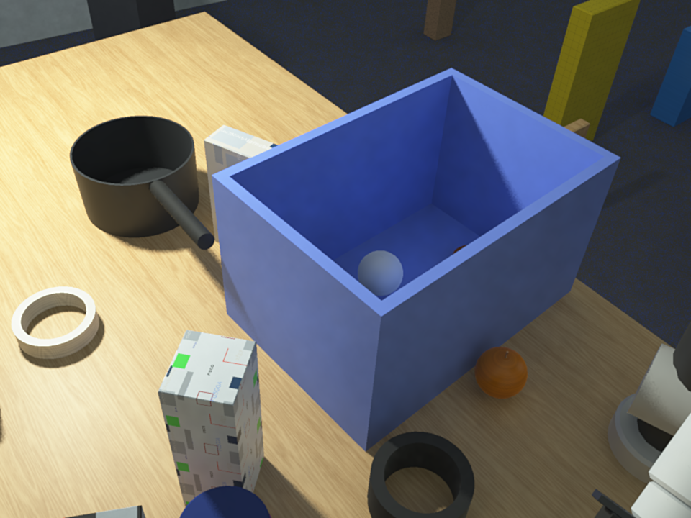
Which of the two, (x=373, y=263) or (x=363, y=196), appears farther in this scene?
(x=363, y=196)

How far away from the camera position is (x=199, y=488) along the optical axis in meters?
0.685

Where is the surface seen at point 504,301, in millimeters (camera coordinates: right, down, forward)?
(181, 49, 805)

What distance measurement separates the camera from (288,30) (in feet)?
10.933

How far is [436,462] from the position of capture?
0.738m

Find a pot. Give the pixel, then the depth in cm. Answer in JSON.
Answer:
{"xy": [134, 162], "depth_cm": 110.1}

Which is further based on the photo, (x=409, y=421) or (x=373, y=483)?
(x=409, y=421)

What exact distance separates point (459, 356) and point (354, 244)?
0.259 metres

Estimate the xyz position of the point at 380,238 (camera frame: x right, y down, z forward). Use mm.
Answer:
(50, -29, 1014)

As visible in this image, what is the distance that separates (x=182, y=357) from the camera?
60.9cm

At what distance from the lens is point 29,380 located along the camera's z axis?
81.5cm

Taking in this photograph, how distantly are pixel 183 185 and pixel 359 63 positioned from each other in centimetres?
229.3

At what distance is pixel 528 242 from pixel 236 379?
13.79 inches

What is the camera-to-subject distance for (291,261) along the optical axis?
0.698 meters

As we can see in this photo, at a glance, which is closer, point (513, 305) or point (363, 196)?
point (513, 305)

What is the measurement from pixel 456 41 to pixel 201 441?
3022mm

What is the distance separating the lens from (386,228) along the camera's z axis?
3.371 feet

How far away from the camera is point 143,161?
110.3 centimetres
